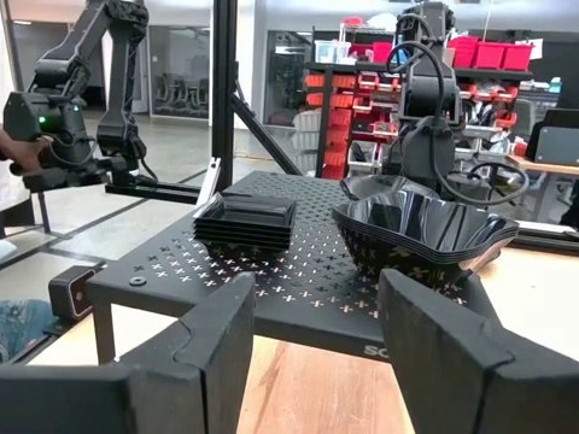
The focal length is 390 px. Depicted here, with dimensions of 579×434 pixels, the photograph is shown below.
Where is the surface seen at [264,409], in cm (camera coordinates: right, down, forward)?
(-2.1, 16.5, 33.4)

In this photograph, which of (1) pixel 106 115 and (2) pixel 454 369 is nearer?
(2) pixel 454 369

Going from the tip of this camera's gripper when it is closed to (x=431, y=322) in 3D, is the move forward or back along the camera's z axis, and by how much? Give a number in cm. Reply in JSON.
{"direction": "back", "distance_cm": 3.5}

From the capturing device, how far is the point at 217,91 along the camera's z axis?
74.9 centimetres

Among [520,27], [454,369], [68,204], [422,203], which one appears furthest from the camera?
[520,27]

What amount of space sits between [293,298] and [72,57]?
0.62 meters

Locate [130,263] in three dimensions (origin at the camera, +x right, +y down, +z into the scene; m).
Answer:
(-0.100, 0.029, 0.243)

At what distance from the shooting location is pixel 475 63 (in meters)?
2.16

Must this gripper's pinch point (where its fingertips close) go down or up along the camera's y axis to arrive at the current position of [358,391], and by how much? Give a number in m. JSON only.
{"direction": "down", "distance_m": 0.142}

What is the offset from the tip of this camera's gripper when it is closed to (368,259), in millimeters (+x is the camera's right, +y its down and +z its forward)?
(41, 7, 131)

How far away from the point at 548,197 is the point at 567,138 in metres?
0.47

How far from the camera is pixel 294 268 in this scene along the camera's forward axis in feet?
0.84

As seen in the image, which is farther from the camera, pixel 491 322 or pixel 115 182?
pixel 115 182

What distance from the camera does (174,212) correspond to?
10.002 ft

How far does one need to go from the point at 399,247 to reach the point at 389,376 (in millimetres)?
217

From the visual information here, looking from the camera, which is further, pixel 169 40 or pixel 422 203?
pixel 169 40

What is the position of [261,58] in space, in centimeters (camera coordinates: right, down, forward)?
(-37.1, -205.7, 507.5)

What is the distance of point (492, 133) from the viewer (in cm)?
216.8

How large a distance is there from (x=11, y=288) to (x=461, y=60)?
2.64 m

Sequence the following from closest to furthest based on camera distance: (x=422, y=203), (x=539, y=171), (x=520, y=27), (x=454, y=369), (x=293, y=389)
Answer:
(x=454, y=369), (x=422, y=203), (x=293, y=389), (x=539, y=171), (x=520, y=27)

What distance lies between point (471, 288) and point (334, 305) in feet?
0.30

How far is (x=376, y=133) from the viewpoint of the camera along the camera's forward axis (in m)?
2.75

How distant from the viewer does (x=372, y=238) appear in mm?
229

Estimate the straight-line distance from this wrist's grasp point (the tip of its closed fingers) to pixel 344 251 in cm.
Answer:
18.2

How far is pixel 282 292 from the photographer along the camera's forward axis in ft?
0.74

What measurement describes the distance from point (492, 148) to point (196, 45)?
3942mm

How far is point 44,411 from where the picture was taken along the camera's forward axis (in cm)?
3.4
